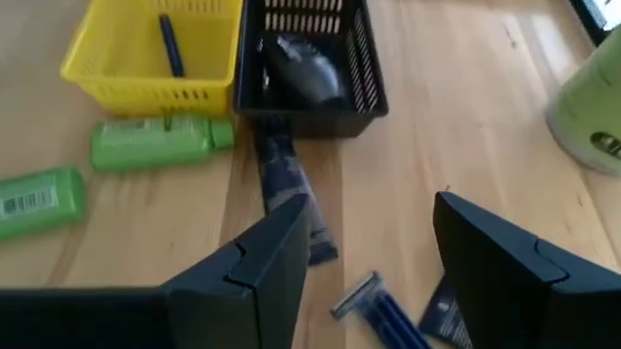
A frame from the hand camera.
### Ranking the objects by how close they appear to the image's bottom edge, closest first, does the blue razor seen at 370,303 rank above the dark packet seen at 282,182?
yes

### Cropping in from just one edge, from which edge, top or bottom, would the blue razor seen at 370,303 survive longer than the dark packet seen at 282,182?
top

